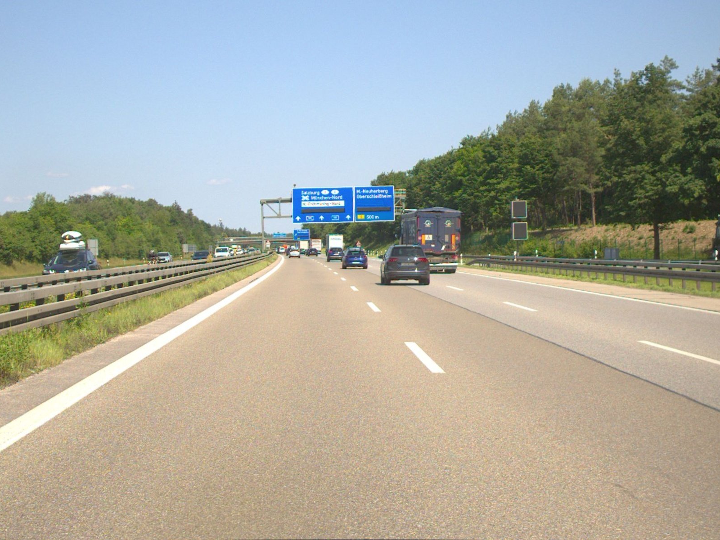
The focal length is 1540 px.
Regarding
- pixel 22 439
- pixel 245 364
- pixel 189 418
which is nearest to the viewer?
pixel 22 439

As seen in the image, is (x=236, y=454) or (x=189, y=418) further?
(x=189, y=418)

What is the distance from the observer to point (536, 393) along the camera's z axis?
1571cm

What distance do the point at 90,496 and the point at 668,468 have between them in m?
3.93

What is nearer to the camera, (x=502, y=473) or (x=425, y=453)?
(x=502, y=473)

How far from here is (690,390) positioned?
52.9ft

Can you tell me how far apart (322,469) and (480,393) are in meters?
5.41

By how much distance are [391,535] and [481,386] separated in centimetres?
854

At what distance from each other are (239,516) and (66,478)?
1.85 m

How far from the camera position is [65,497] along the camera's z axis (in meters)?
9.11

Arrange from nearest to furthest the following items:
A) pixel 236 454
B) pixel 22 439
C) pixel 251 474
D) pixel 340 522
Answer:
pixel 340 522, pixel 251 474, pixel 236 454, pixel 22 439

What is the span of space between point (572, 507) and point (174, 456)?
328cm

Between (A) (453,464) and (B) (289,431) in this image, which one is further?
(B) (289,431)

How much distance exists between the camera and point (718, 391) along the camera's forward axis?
15964 mm

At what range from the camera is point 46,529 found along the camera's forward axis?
811 cm

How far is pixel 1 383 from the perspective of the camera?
52.2 feet

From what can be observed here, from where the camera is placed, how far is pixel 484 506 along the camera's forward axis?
29.6ft

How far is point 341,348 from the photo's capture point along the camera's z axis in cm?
2216

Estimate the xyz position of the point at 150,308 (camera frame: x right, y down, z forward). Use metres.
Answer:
(-4.10, 0.76, 30.06)

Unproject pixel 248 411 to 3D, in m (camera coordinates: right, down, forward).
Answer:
(-1.01, 1.26, 13.90)

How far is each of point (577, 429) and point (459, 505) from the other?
12.8 feet

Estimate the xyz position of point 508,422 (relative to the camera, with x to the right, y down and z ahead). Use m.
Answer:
(1.27, 1.30, 13.26)

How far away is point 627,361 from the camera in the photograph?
2004 centimetres
